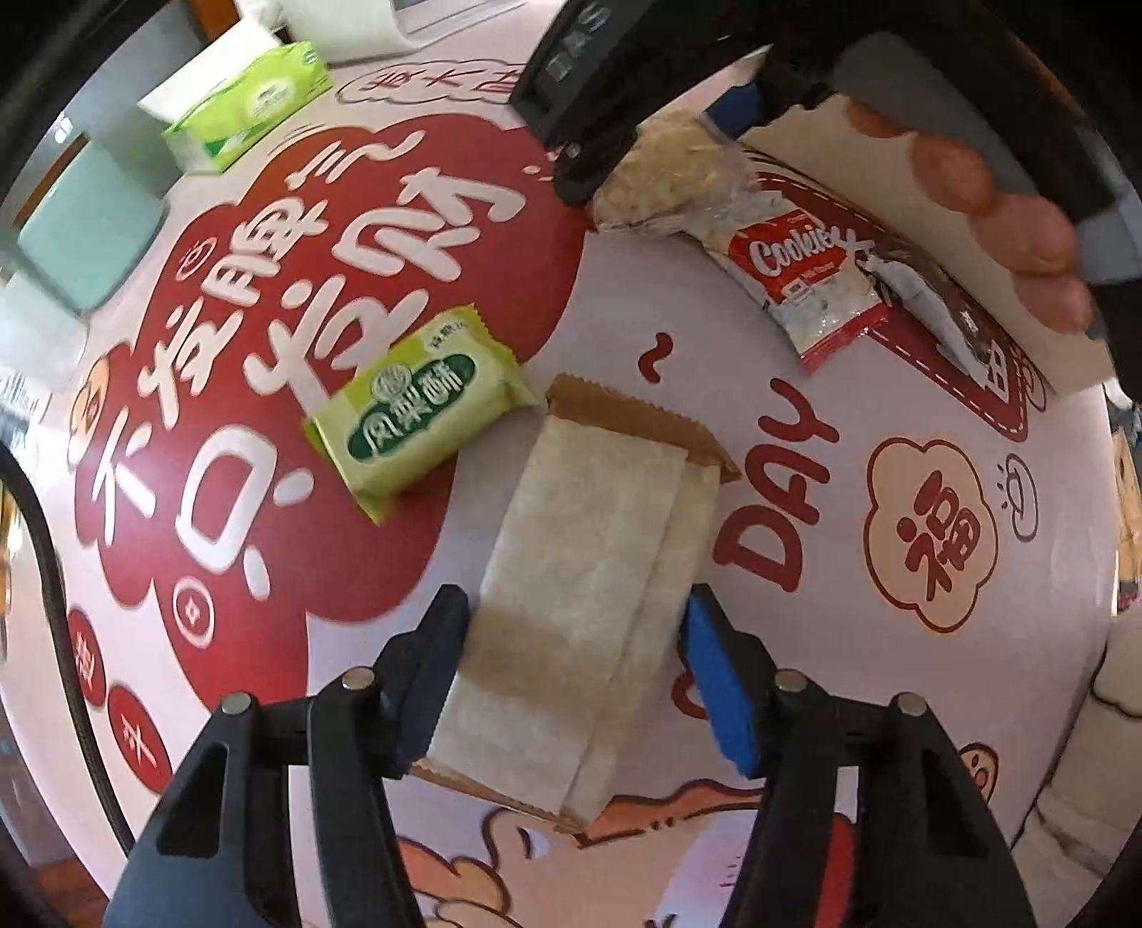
Q1. distance camera the green pineapple-cake packet
Options: 8.1 cm | 12.0 cm | 3.7 cm | 5.4 cm
A1. 12.0 cm

Q2. Tell me the width of the long beige wrapped snack bar in the real world.
Options: 5.5 cm | 8.9 cm | 14.5 cm
A2. 5.5 cm

Q3. What's the 3D distance the long beige wrapped snack bar at pixel column 592, row 571 to the green pineapple-cake packet at pixel column 418, row 407?
Options: 6.7 cm | 9.9 cm
A3. 6.7 cm

